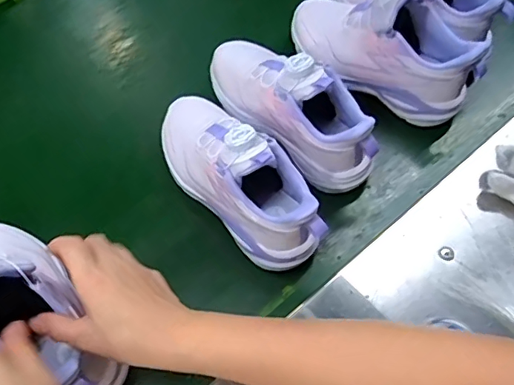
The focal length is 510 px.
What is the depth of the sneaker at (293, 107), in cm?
52.5
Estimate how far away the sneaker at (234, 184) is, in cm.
50.2
